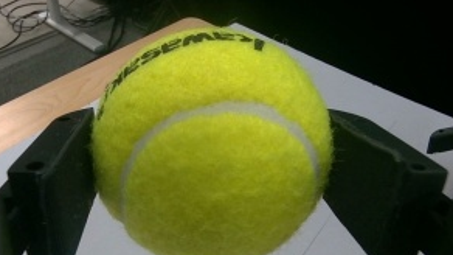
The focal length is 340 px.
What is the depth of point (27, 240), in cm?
7.7
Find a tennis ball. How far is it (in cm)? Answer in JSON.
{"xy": [211, 142], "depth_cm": 6.1}
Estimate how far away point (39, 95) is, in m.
0.47
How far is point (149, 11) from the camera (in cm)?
177.4
